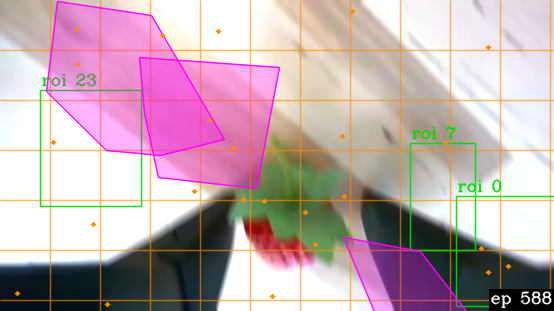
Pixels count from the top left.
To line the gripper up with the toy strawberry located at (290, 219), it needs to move 7 millimetres left.
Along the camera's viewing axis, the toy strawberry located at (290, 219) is 88 millimetres out.
